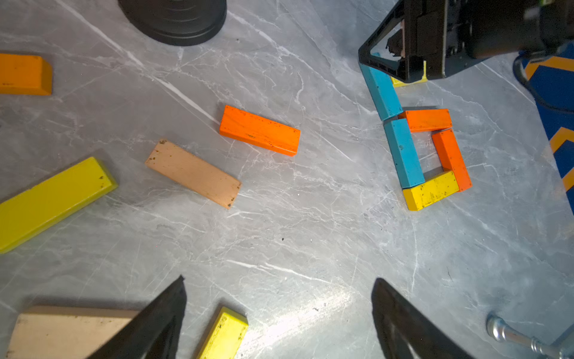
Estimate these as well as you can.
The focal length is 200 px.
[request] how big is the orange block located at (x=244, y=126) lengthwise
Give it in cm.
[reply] About 8.7 centimetres.
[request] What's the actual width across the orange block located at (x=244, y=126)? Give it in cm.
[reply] About 3.1 centimetres.
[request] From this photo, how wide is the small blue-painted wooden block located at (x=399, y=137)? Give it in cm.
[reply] About 3.4 centimetres.
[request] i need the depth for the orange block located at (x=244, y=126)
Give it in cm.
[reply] About 22.0 centimetres.
